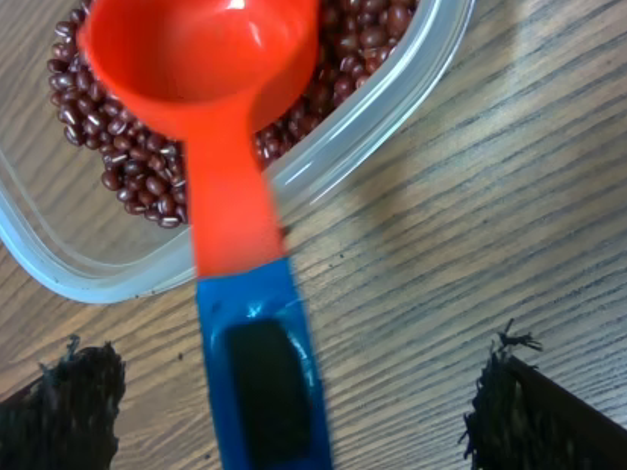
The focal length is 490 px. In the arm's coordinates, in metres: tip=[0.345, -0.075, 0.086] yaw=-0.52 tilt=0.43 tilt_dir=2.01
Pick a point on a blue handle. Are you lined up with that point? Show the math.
Blue handle: at (257, 347)
Where the gripper would land: (398, 246)
Gap right in the image ≈ -0.014 m
Gap up in the image ≈ -0.001 m
Image right, in the arm's axes = (cos(yaw), sin(yaw)) = (cos(-0.52), sin(-0.52)) = (0.868, -0.497)
Image up, in the arm's axes = (-sin(yaw), cos(yaw)) = (0.497, 0.868)
Move = gap right * image right + gap up * image up = -0.014 * (0.868, -0.497) + (-0.001) * (0.497, 0.868) = (-0.013, 0.006) m
Target = tip + move = (0.345, -0.075) + (-0.013, 0.006) = (0.332, -0.069) m
Distance to move = sqrt((-0.013)^2 + 0.006^2) = 0.014 m
Lined up (within 0.02 m)? 0.014 < 0.02, so yes
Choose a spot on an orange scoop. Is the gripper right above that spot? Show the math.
Orange scoop: at (199, 29)
Where the gripper would land: (398, 246)
Gap right in the image ≈ -0.059 m
Gap up in the image ≈ 0.075 m
Image right, in the arm's axes = (cos(yaw), sin(yaw)) = (cos(-0.52), sin(-0.52)) = (0.868, -0.497)
Image up, in the arm's axes = (-sin(yaw), cos(yaw)) = (0.497, 0.868)
Move = gap right * image right + gap up * image up = -0.059 * (0.868, -0.497) + 0.075 * (0.497, 0.868) = (-0.014, 0.094) m
Target = tip + move = (0.345, -0.075) + (-0.014, 0.094) = (0.331, 0.019) m
Distance to move = sqrt((-0.014)^2 + 0.094^2) = 0.095 m
Lined up (within 0.02 m)? 0.095 >= 0.02, so no
